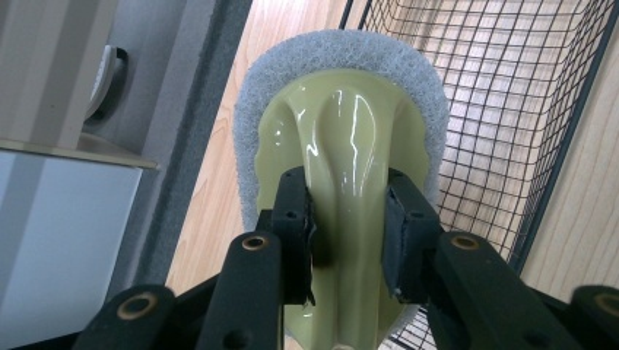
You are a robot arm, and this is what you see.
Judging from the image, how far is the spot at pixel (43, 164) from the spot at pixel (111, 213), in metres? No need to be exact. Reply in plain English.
The distance separating the spot at pixel (43, 164) and the spot at pixel (111, 213) is roughly 0.3m.
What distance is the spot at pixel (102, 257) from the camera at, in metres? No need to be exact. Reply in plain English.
The spot at pixel (102, 257) is at a depth of 1.3m.
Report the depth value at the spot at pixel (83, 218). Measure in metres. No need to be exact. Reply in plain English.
From the viewpoint of this photo, the spot at pixel (83, 218) is 1.2m away.
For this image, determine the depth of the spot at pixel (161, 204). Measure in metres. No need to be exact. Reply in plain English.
Seen from the camera, the spot at pixel (161, 204) lies at a depth of 1.4m.
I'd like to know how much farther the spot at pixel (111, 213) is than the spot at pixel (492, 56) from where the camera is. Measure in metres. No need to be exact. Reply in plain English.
With the spot at pixel (492, 56) set to zero depth, the spot at pixel (111, 213) sits at 1.1m.
